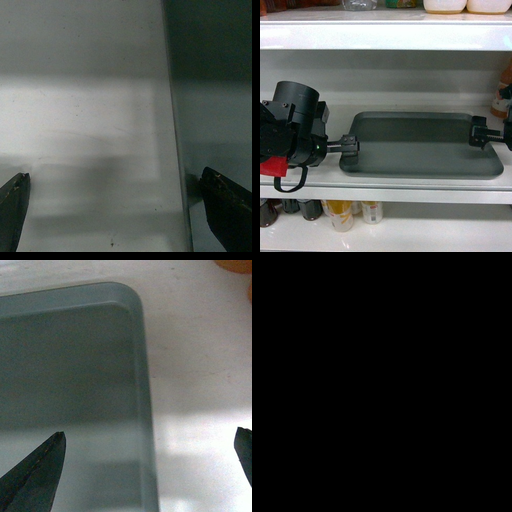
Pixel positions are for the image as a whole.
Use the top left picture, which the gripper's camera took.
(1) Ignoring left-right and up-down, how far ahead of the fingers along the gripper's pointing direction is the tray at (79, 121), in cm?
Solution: 2.4
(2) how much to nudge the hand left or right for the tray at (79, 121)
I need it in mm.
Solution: 16 to the left
